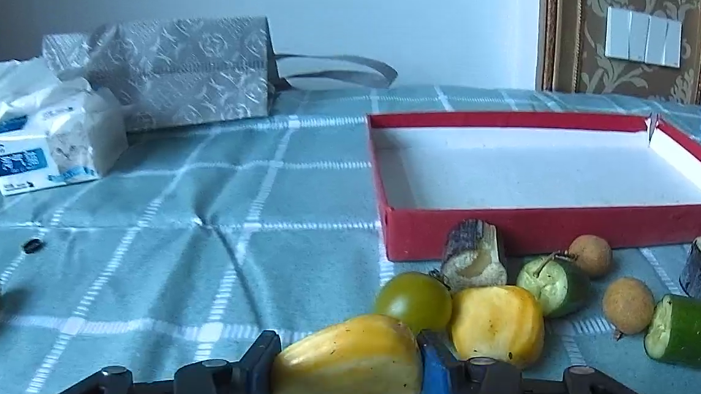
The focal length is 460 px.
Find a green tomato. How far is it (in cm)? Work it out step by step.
Position in the image: (412, 297)
Edges: (385, 283), (450, 319)
Span in the image = sqrt((450 - 385)^2 + (319 - 283)^2) = 74 px
Real span: about 3.4 cm
Distance = focal length * real span / span in the image = 460 * 3.4 / 74 = 21.1 cm
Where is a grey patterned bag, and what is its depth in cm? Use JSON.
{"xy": [174, 73], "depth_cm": 47.7}
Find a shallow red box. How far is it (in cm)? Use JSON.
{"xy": [552, 178], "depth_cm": 35.3}
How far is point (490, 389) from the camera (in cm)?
8.7
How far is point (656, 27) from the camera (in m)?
0.618
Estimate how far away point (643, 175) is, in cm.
35.5
